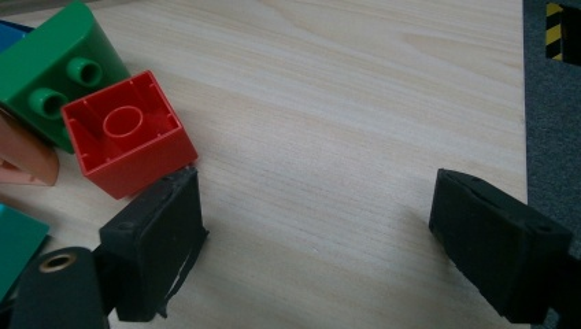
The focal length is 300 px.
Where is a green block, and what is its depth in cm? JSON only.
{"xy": [59, 77], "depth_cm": 10.0}
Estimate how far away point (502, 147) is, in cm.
11.9
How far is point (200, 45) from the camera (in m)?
0.149
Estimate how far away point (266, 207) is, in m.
0.107
